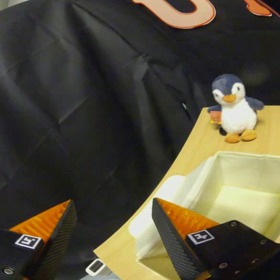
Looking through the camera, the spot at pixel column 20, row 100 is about 51 centimeters away.
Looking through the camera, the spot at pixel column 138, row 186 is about 88 centimeters away.
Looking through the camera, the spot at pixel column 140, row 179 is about 89 centimeters away.
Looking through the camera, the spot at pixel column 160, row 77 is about 78 centimeters away.
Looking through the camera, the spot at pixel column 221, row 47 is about 45 centimeters away.
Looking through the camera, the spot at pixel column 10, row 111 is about 49 centimeters away.
